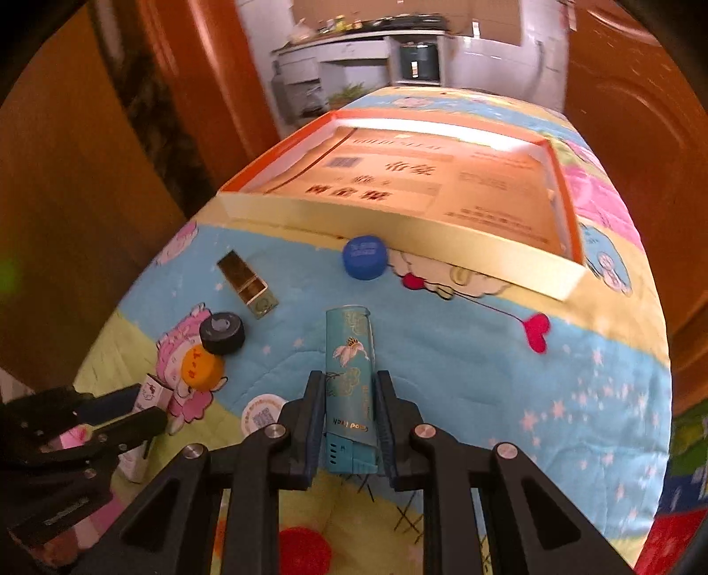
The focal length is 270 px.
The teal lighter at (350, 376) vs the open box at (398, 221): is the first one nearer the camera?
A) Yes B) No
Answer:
A) Yes
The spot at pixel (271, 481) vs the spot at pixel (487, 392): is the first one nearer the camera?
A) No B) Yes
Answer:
B) Yes
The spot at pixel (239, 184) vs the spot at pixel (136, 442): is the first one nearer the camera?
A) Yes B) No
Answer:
B) No
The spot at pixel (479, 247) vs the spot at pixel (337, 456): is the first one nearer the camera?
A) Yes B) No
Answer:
B) No
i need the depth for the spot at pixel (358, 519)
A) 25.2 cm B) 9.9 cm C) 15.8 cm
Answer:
B) 9.9 cm
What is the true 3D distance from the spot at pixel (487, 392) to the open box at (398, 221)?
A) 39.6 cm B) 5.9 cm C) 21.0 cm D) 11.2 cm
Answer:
D) 11.2 cm
